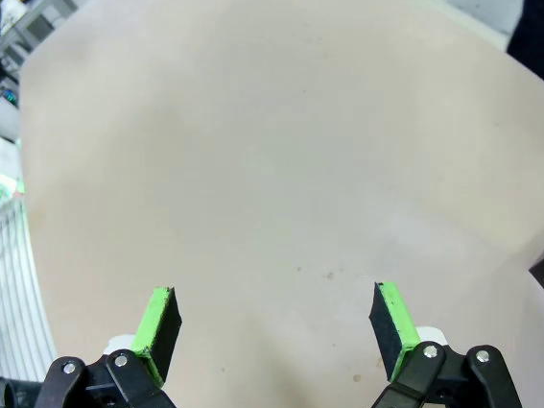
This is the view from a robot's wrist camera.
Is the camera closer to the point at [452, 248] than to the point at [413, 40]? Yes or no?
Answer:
yes
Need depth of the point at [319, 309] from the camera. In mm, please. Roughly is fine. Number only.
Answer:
264
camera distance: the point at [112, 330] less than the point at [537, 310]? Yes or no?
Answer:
no
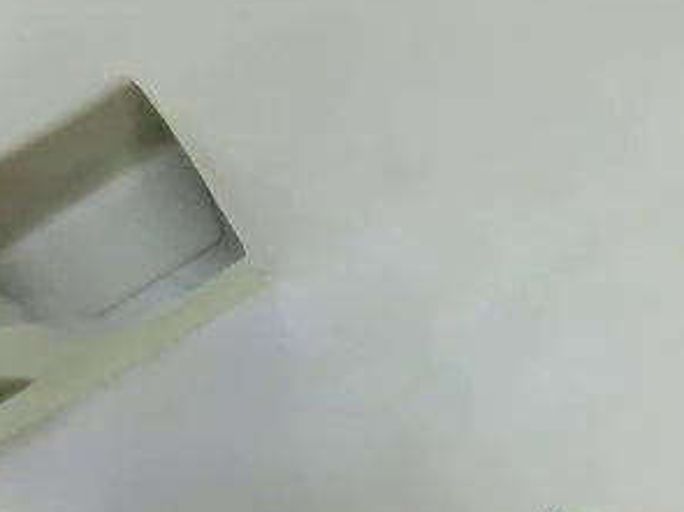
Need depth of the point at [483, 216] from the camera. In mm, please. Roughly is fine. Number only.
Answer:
395
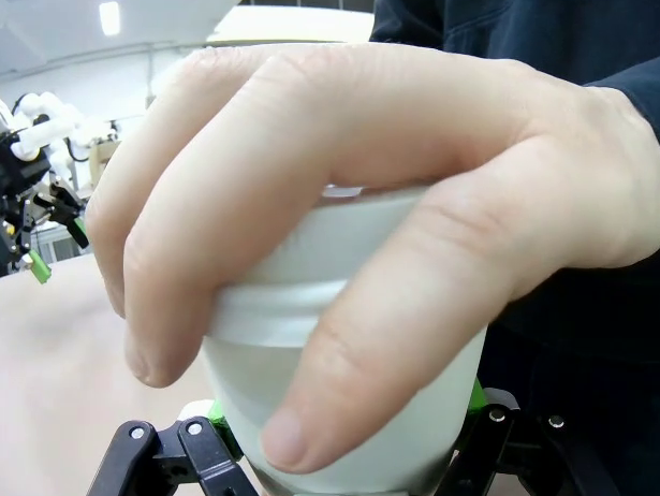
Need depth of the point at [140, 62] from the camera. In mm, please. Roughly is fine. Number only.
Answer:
5081
